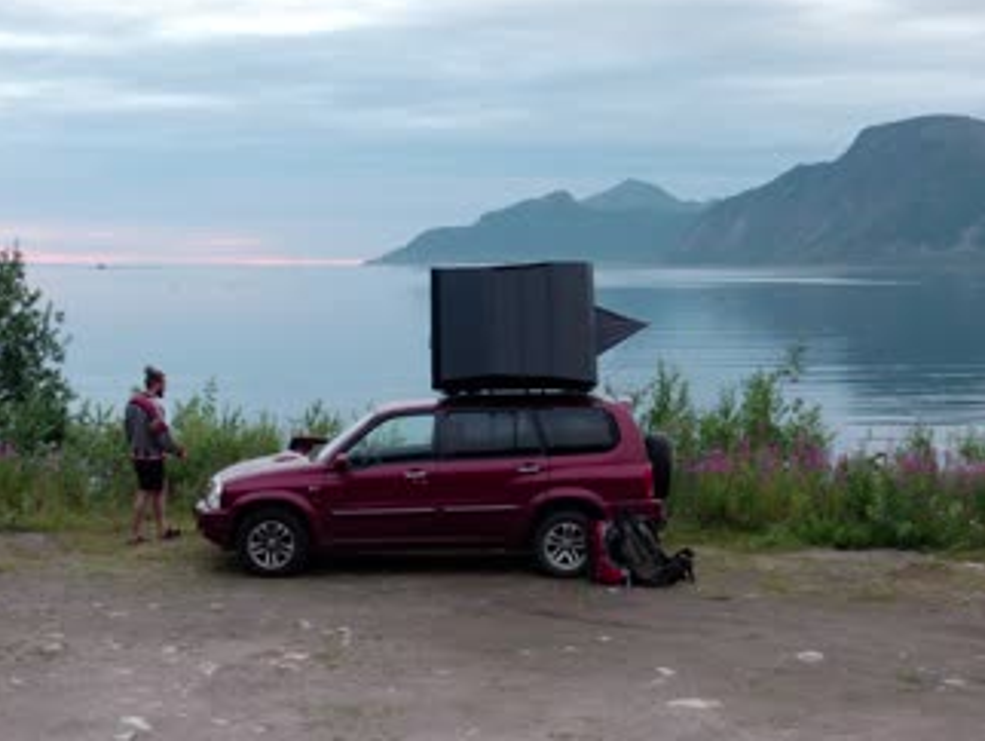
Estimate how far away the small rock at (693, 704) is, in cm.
975.8
